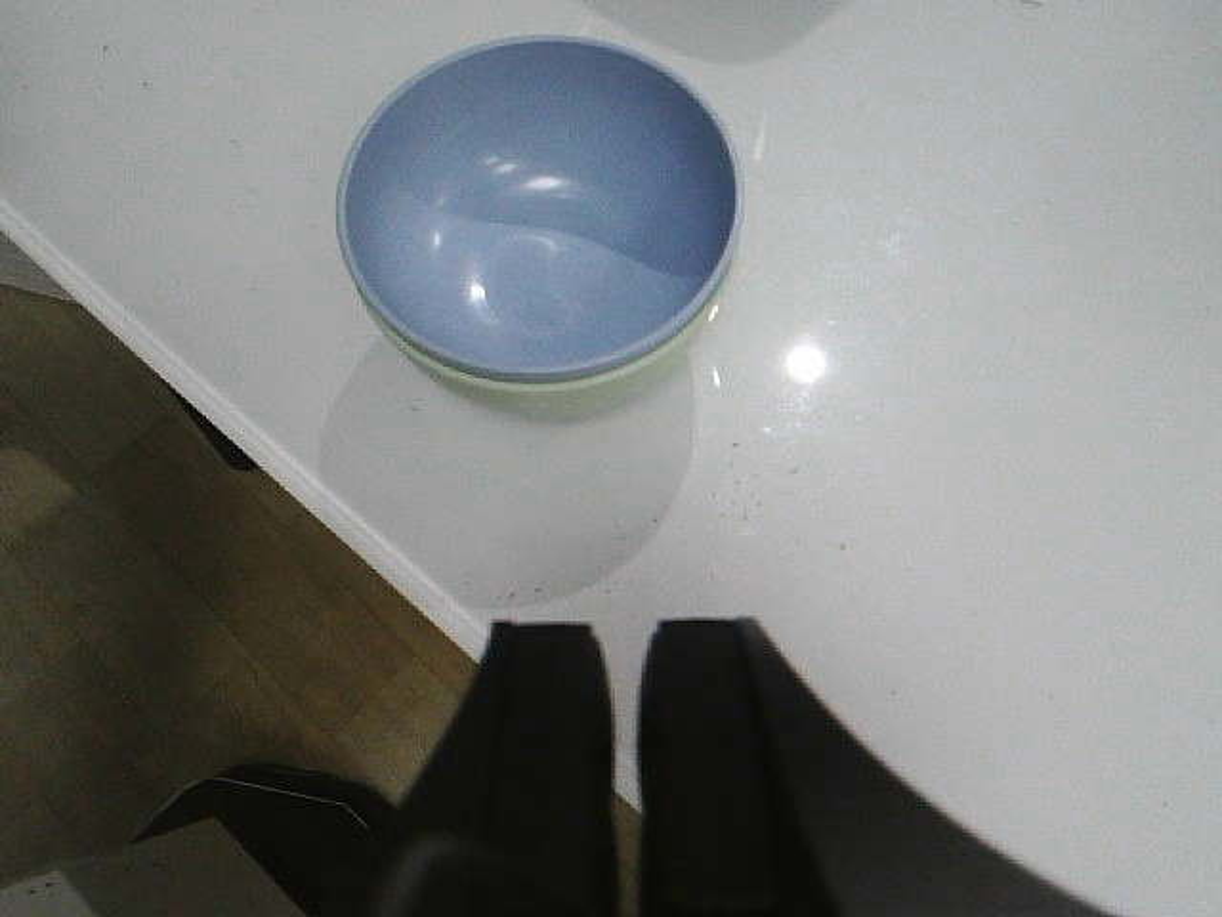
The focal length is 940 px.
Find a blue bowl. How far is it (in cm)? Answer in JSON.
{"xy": [541, 191], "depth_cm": 36.8}
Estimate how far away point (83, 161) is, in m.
0.423
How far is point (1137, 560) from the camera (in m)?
0.320
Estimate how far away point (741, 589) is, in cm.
32.0
